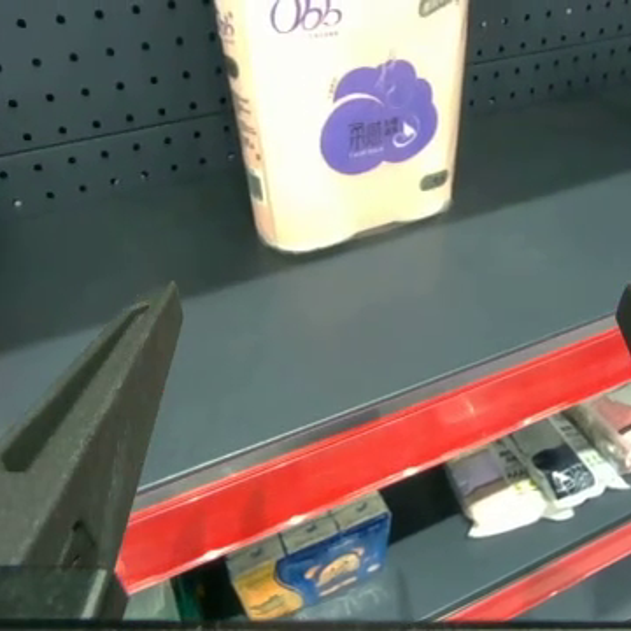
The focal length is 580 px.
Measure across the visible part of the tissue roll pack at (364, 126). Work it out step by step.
Physical size: about 15.1 cm
Edge pixels: (239, 126), (456, 126)
Size in the image = 456 - 239 = 217 px
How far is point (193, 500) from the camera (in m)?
0.29
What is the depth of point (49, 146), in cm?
43.6
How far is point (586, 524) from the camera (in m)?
0.69
